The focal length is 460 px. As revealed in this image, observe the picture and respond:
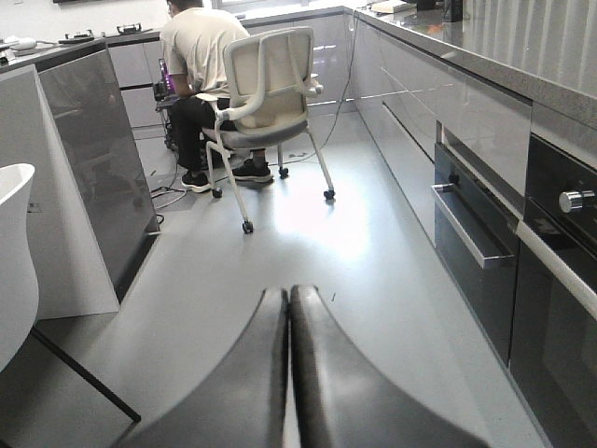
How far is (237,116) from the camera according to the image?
2046mm

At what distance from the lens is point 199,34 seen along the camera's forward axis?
2.235m

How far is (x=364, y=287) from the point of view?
5.356 ft

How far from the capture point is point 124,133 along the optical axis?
2052mm

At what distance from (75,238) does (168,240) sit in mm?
653

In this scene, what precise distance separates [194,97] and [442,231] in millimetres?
1362

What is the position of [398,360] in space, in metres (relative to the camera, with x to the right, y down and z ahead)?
(0.328, 0.458, 1.361)

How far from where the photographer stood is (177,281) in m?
1.929

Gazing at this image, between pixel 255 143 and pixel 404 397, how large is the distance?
216.2 centimetres

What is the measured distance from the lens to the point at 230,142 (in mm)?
2215

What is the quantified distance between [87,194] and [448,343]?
130.8cm

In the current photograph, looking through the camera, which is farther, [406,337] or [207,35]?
[207,35]

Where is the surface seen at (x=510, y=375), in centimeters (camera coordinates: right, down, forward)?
(55.0, 42.0, 114.3)

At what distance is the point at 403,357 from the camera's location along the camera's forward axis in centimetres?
136.9

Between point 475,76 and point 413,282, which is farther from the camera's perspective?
point 413,282

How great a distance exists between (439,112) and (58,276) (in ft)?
4.746

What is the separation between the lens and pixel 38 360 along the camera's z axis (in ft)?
5.254

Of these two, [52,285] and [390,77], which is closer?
[52,285]

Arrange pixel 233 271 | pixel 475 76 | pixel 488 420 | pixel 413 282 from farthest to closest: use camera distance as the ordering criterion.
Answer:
1. pixel 233 271
2. pixel 413 282
3. pixel 488 420
4. pixel 475 76

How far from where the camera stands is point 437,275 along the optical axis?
161.9 centimetres

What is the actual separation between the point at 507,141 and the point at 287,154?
7.796 ft

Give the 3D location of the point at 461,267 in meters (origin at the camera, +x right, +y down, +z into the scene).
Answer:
(0.534, 0.192, 1.419)

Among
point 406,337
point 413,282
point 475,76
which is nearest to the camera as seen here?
point 475,76
